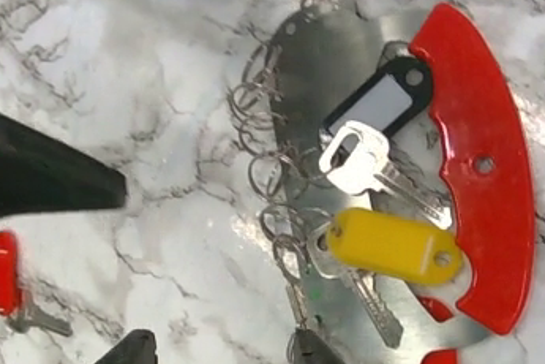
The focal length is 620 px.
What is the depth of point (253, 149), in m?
0.268
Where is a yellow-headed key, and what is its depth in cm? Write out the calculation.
Location: (372, 241)
Opposite edges: (329, 230), (461, 263)
Size in pixels = sqrt((461 - 329)**2 + (263 - 230)**2) = 136 px
Real size ~ 4.9 cm
Distance from the camera = focal length * real size / size in pixels = 620 * 4.9 / 136 = 22.3 cm
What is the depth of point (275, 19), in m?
0.259
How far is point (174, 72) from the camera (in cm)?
28.7
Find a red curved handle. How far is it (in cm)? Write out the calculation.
Location: (473, 111)
Opposite edges: (451, 6), (511, 330)
Size in pixels = sqrt((511 - 451)**2 + (330 - 6)**2) = 330 px
Real size ~ 11.5 cm
Distance from the camera = focal length * real size / size in pixels = 620 * 11.5 / 330 = 21.6 cm
